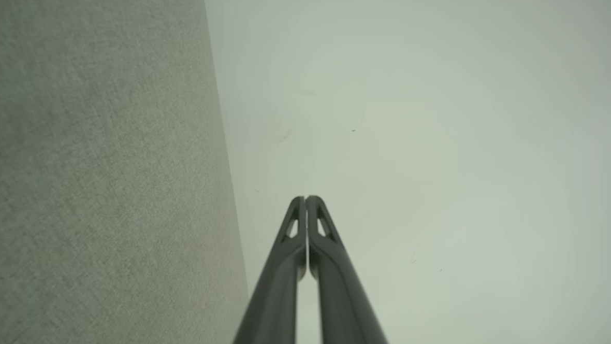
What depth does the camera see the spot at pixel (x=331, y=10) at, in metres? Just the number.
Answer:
0.51
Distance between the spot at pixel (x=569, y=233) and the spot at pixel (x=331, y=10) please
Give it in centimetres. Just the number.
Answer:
83
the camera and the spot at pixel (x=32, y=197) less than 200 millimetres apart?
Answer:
Yes.
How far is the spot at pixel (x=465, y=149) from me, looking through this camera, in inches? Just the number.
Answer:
25
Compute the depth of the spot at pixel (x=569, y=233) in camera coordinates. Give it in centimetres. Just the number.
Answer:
65
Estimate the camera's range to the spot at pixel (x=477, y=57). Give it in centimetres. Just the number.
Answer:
54
